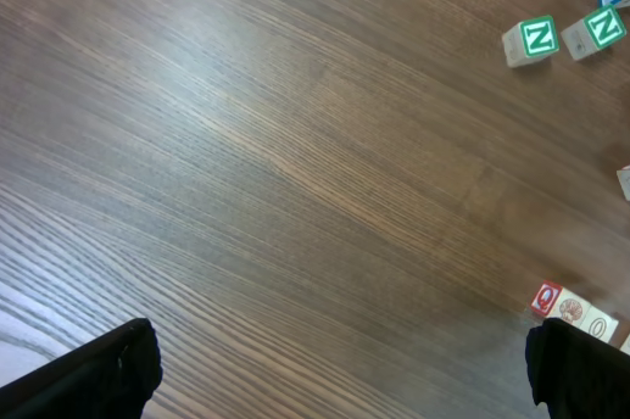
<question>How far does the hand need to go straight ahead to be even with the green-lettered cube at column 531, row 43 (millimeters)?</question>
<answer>274 mm</answer>
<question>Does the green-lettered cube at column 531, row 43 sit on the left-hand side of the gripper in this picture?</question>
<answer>No</answer>
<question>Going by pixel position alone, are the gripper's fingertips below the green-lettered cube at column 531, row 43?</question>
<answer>Yes</answer>
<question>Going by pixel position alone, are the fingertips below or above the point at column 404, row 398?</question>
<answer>Above</answer>
